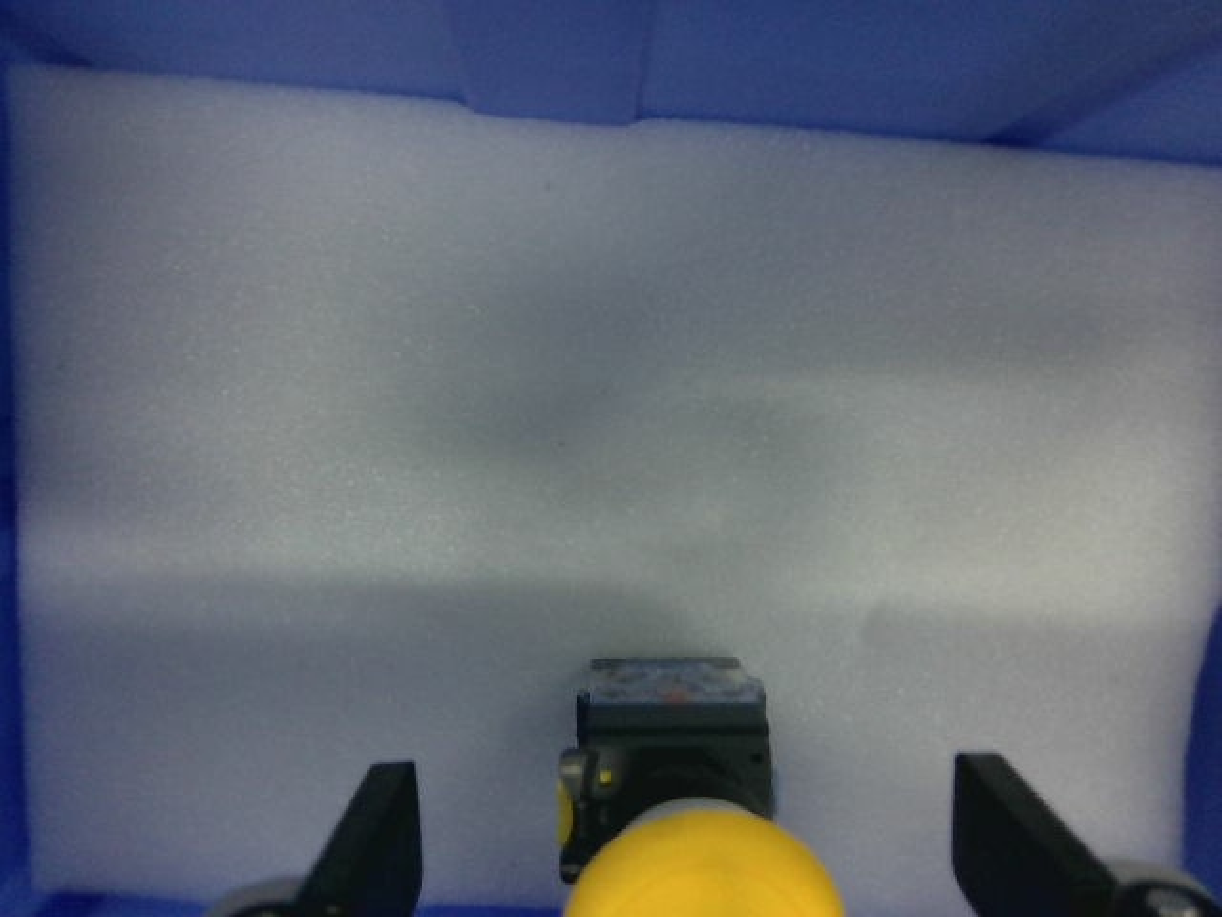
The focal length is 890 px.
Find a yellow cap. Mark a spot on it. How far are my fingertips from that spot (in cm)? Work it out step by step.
Where the fingertips would meet: pixel (680, 778), depth ≈ 16.0 cm
Yellow cap: pixel (690, 864), depth ≈ 13.5 cm
Forward = object depth - fingertip depth = 13.5 - 16.0 = -2.5 cm
Right of the fingertips ≈ 0.0 cm
Down from the fingertips ≈ 0.4 cm
Straight-line distance = sqrt(forward^2 + right^2 + down^2) = sqrt((-2.5)^2 + 0.0^2 + 0.4^2) = 2.5 cm
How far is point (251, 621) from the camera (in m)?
0.213
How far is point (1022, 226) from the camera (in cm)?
21.0
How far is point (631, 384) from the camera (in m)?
0.211
